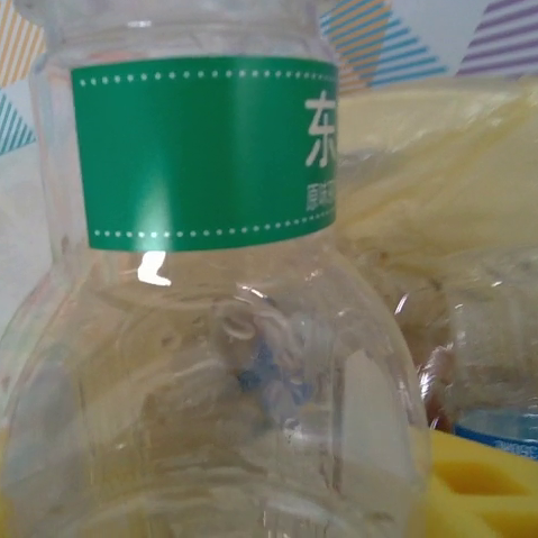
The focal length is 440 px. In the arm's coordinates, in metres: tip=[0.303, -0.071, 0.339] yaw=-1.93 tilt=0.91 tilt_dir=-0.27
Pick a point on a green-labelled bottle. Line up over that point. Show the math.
Green-labelled bottle: pixel (204, 156)
Spot straight below the gripper: (257, 470)
Error right in the image ≈ 0.007 m, ignoring height (the point only appears left of the landing spot because of the viewpoint)
Error up in the image ≈ 0.028 m
Image right, in the arm's axes = (cos(yaw), sin(yaw)) = (cos(-1.93), sin(-1.93)) = (-0.352, -0.936)
Image up, in the arm's axes = (-sin(yaw), cos(yaw)) = (0.936, -0.352)
Move = error right · image right + error up · image up = 0.007 · (-0.352, -0.936) + 0.028 · (0.936, -0.352) = (0.024, -0.016) m
Goal = tip + move = (0.303, -0.071) + (0.024, -0.016) = (0.327, -0.087) m
Distance to move = √(0.024² + (-0.016)²) = 0.029 m
Already lined up (within 0.02 m)? 0.029 ≥ 0.02, so no
